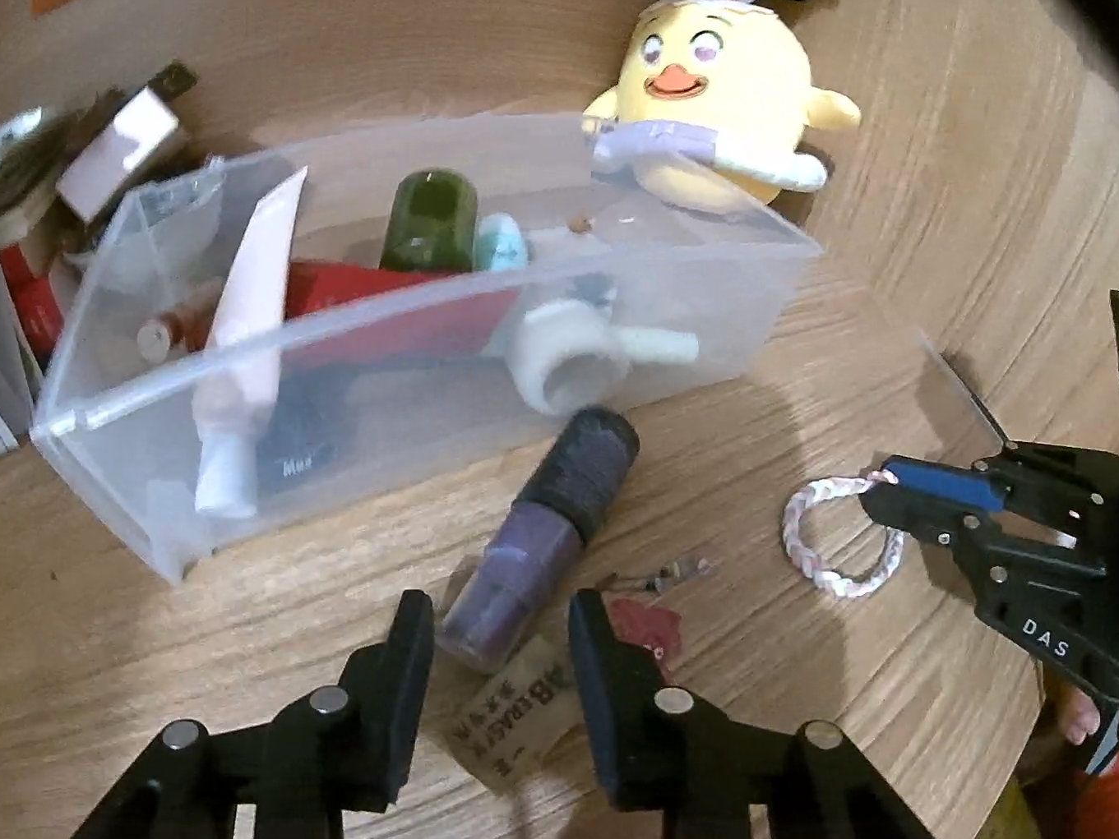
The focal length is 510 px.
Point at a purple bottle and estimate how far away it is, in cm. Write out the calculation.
Position in the image: (560, 508)
Endpoints: (507, 516), (576, 562)
Apparent size = √((576 − 507)² + (562 − 516)²) = 83 px
True size ≈ 2.3 cm
Distance from the camera = focal length × true size ÷ apparent size = 510 × 2.3 ÷ 83 = 14.1 cm
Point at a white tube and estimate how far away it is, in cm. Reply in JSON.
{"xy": [231, 400], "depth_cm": 10.3}
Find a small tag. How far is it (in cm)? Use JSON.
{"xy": [528, 705], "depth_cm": 12.0}
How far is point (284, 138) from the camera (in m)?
0.261
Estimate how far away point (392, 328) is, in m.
0.111
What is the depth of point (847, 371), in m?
0.226
